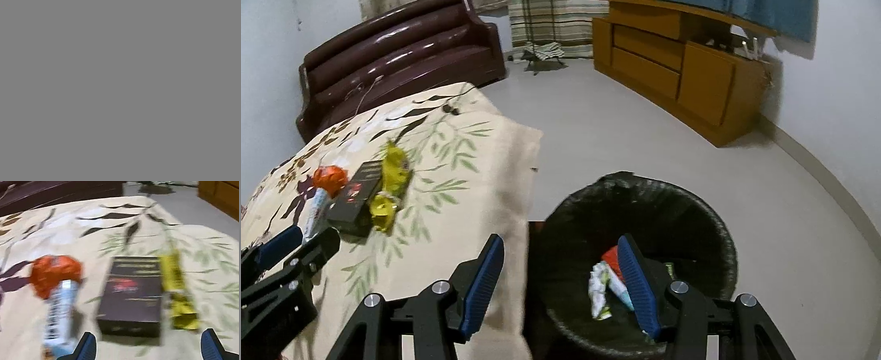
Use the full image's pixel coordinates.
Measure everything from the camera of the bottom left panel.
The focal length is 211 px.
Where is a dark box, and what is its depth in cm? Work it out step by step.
Pixel: (133, 295)
Edge pixels: (101, 294), (162, 298)
Apparent size = √((162 − 101)² + (298 − 294)²) = 61 px
Physical size ≈ 5.4 cm
Distance from the camera = focal length × physical size / apparent size = 211 × 5.4 / 61 = 18.7 cm
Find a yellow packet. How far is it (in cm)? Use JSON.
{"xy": [177, 293], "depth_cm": 18.5}
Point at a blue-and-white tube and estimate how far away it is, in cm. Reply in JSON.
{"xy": [60, 320], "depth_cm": 15.3}
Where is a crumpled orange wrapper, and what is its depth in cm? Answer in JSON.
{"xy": [55, 274], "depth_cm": 19.7}
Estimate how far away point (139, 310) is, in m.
0.170
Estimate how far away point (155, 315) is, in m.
0.166
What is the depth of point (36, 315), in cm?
19.0
